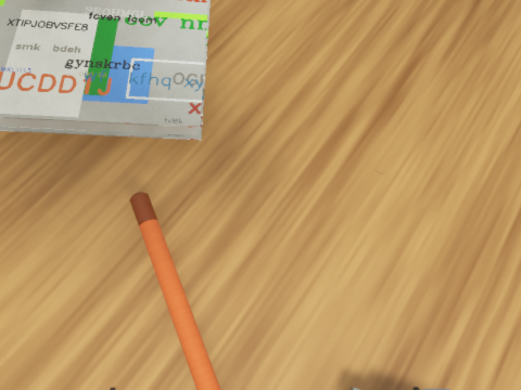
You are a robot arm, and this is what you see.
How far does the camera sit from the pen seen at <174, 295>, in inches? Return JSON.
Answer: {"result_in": 7}
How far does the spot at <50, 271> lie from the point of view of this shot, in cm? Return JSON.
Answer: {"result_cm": 18}
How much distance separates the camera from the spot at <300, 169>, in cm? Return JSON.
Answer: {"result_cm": 21}
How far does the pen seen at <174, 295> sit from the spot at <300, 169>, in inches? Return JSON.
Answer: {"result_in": 3}
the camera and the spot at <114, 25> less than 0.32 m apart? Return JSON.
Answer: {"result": true}
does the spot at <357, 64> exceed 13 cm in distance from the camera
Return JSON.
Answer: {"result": true}
